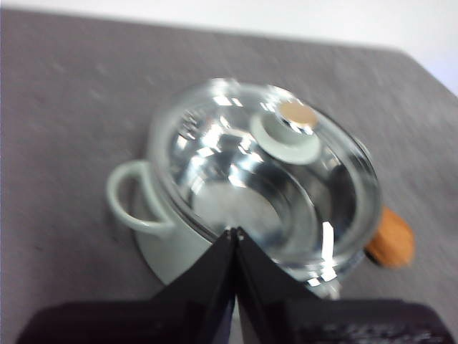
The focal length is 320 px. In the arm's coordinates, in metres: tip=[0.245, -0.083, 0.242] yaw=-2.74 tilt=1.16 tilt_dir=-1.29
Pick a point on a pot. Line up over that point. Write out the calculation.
Pot: pixel (165, 244)
Going straight down, the gripper lands: below the image
Gap right in the image ≈ -0.022 m
Gap up in the image ≈ 0.081 m
Image right, in the arm's axes = (cos(yaw), sin(yaw)) = (cos(-2.74), sin(-2.74)) = (-0.920, -0.391)
Image up, in the arm's axes = (-sin(yaw), cos(yaw)) = (0.391, -0.920)
Move = gap right * image right + gap up * image up = -0.022 * (-0.920, -0.391) + 0.081 * (0.391, -0.920) = (0.052, -0.066) m
Goal = tip + move = (0.245, -0.083) + (0.052, -0.066) = (0.297, -0.149) m
Length of the move = sqrt(0.052^2 + (-0.066)^2) = 0.084 m
Lined up before the move (within 0.02 m)? 0.084 >= 0.02, so no
